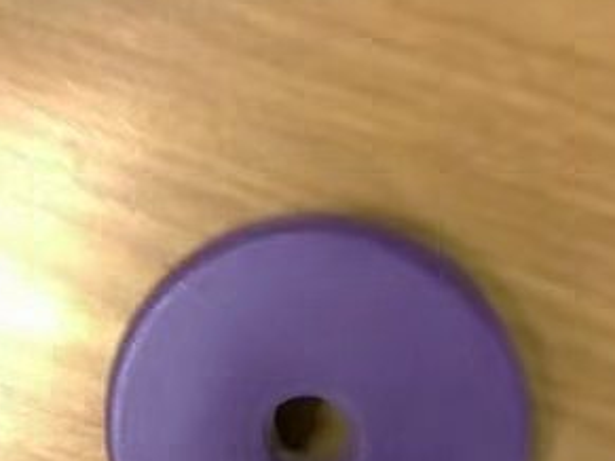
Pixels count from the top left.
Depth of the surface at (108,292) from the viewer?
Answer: 16.5cm
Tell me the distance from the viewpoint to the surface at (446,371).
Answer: 14.1cm
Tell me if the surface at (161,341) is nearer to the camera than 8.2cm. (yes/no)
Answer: No
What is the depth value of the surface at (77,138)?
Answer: 16.4cm
